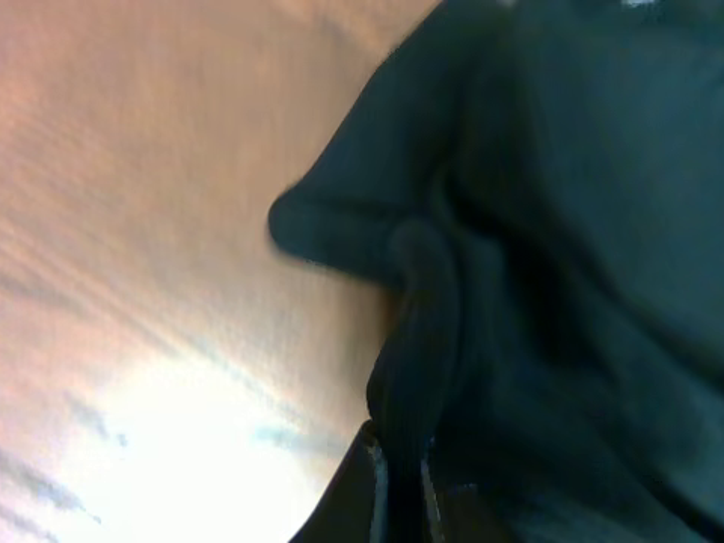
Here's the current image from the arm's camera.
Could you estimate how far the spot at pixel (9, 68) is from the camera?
approximately 24.2 cm
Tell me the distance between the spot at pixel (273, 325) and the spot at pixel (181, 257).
approximately 5.4 cm
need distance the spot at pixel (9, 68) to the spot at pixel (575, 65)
approximately 27.7 cm
